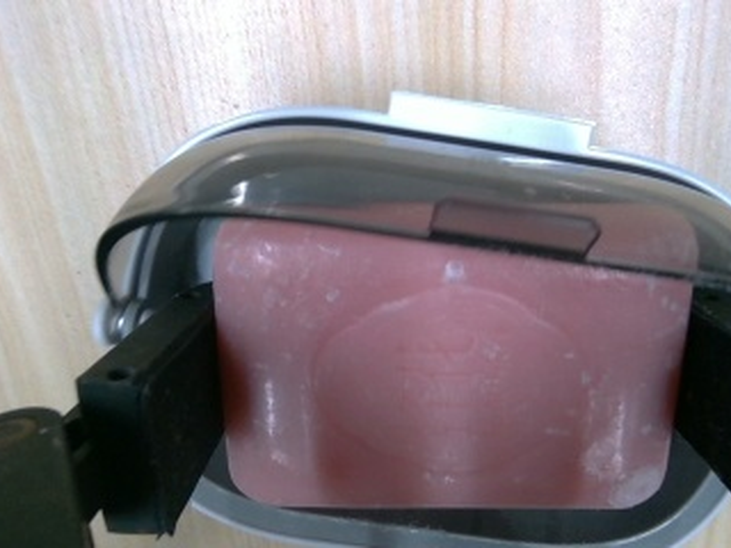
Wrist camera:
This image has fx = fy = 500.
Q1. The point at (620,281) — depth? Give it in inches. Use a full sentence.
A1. The point at (620,281) sits 2.6 inches from the camera.

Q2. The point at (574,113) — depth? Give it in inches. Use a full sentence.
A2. The point at (574,113) sits 4.7 inches from the camera.

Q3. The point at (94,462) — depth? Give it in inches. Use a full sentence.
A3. The point at (94,462) sits 2.5 inches from the camera.

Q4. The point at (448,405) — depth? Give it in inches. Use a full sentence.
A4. The point at (448,405) sits 2.7 inches from the camera.

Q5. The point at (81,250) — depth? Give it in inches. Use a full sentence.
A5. The point at (81,250) sits 5.7 inches from the camera.

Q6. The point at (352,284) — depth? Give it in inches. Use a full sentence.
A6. The point at (352,284) sits 2.6 inches from the camera.

